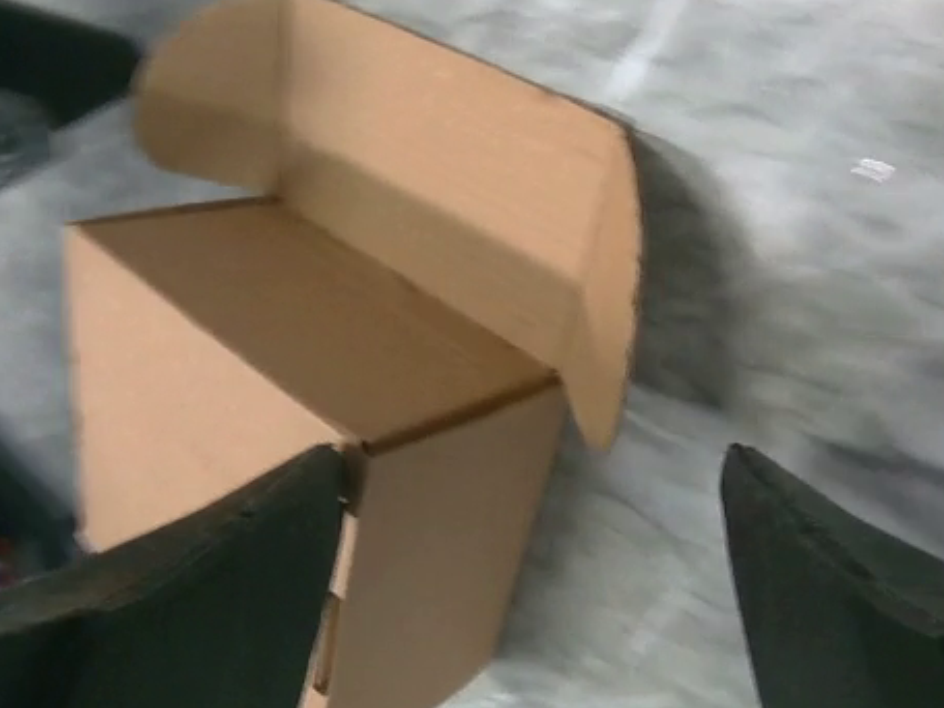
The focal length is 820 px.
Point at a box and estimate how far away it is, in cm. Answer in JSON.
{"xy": [413, 295], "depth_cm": 20.3}
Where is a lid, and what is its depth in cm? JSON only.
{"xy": [487, 187], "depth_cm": 18.7}
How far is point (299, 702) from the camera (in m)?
0.120
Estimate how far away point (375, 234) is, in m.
0.213
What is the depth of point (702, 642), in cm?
18.8
